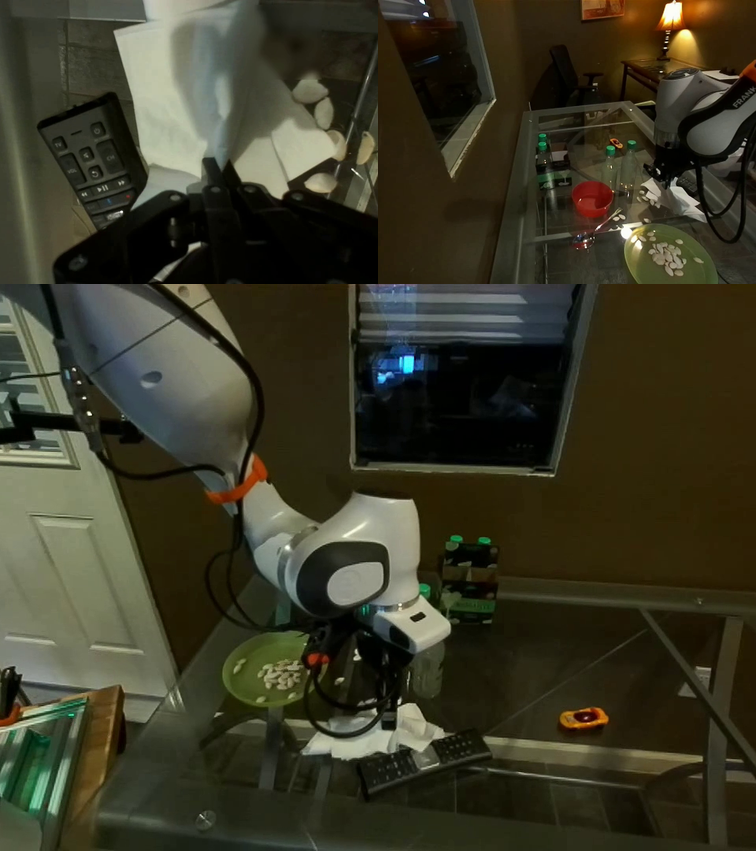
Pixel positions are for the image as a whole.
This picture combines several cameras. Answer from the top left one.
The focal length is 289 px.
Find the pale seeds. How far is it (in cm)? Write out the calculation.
Pixel: (324, 113)
Edge pixels: (323, 98), (323, 129)
Apparent span = 129 − 98 = 31 px
Actual span ≈ 2.1 cm
Distance = focal length × actual span ÷ apparent span = 289 × 2.1 ÷ 31 = 19.6 cm
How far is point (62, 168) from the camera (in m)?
0.18
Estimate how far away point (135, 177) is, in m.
0.18
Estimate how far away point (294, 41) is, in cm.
17.8
